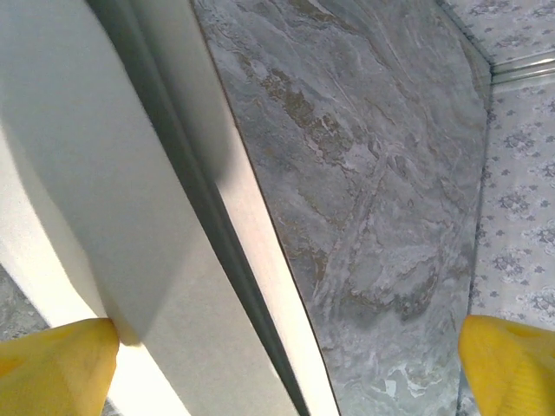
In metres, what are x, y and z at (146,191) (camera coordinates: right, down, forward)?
(-0.030, -0.004, 0.077)

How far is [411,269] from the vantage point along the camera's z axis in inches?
17.54

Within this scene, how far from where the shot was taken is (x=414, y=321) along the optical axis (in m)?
0.46

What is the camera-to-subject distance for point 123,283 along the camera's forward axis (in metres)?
0.09

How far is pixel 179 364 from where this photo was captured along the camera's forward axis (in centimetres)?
9.5

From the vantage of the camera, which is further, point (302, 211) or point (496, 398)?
point (302, 211)

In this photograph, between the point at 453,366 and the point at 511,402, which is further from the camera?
the point at 453,366

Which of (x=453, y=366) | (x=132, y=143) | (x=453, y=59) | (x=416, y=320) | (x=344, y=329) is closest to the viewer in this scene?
(x=132, y=143)

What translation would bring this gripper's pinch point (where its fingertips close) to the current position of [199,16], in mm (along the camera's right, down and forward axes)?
(-58, -169, 141)

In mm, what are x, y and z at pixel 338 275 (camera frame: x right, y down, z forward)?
(58, 68, 348)

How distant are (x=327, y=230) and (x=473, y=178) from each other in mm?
370

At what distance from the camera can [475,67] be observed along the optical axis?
55.5 cm

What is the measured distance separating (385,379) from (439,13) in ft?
1.61

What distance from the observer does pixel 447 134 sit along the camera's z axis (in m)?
0.49

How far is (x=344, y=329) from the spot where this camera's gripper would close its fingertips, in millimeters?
291

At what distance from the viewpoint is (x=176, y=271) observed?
0.08m

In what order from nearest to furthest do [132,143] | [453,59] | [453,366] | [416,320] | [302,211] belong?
[132,143] → [302,211] → [416,320] → [453,59] → [453,366]

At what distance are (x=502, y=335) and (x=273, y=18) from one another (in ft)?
0.91

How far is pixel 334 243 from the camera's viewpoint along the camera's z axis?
13.43 inches

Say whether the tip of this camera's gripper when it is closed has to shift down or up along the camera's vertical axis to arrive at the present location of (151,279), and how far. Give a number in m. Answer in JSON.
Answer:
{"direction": "up", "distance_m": 0.017}

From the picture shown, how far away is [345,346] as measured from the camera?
36.2 centimetres

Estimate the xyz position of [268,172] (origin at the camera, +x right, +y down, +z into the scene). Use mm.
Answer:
(-11, -29, 282)

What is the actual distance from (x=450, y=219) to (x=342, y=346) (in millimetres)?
282

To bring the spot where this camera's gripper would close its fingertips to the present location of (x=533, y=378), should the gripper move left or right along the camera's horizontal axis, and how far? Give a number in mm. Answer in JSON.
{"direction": "right", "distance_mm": 48}

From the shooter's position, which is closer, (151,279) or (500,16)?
(151,279)

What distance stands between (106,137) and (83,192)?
0.01 metres

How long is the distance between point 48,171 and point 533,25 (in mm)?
688
